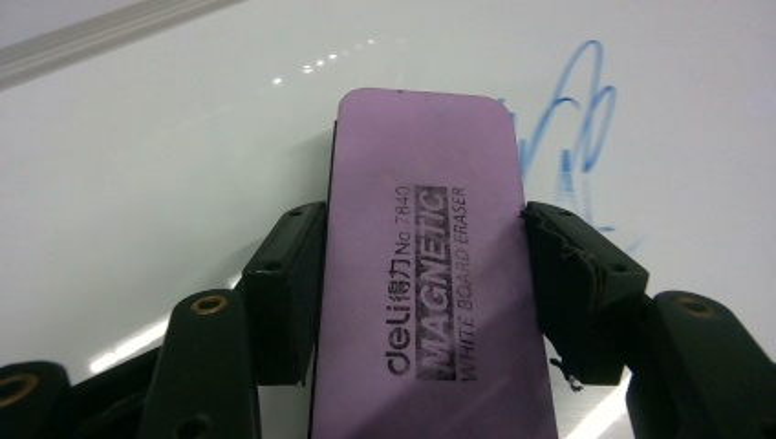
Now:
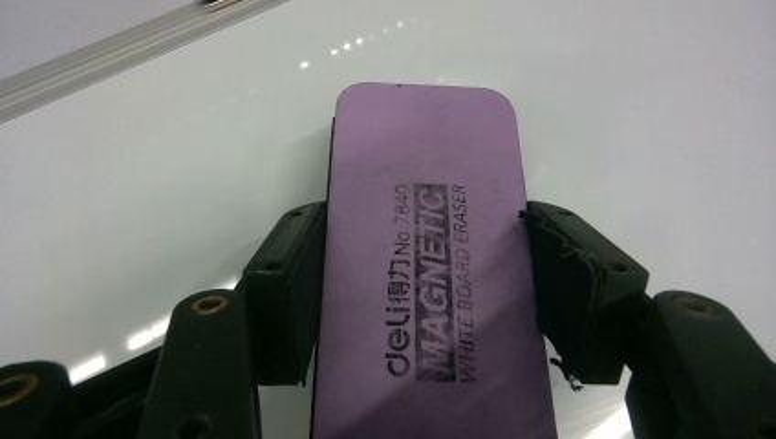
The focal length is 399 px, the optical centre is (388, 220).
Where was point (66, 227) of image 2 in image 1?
[184, 138]
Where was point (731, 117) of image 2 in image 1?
[739, 61]
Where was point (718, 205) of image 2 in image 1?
[739, 126]
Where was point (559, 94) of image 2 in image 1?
[600, 40]
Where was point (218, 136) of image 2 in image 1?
[314, 65]
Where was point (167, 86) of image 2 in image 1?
[260, 24]
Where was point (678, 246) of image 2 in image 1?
[713, 155]
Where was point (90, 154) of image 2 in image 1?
[197, 78]
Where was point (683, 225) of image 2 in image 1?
[715, 140]
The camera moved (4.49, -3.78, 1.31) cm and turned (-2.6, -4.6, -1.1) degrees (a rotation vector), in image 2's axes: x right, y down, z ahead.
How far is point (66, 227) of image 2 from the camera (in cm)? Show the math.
Same point in image 1: (184, 138)
Lens distortion: small
Without the rotation = (184, 138) rotated by (2.6, 4.6, 1.1) degrees = (223, 119)
Disparity in x = 223 - 66 = 157 px
Pixels from centre = 223 - 388 = -165 px
Depth = (focal length × move right - pixels from centre × move ahead) / disparity = (399 × 4.49 - (-165) × 1.31) / 157 = (1791.51 - (-216.15)) / 157 = 2007.66 / 157 = 12.8 cm
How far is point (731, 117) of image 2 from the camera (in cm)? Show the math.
Same point in image 1: (739, 61)
Lens distortion: small
Without the rotation = (739, 61) rotated by (2.6, 4.6, 1.1) degrees = (812, 33)
Disparity in y = 33 - 117 = -84 px
Pixels from centre = 33 - 220 = -187 px
Depth = (focal length × move down - pixels from centre × move ahead) / disparity = (399 × (-3.78) - (-187) × 1.31) / (-84) = (-1508.22 - (-244.97)) / (-84) = -1263.25 / (-84) = 15.0 cm
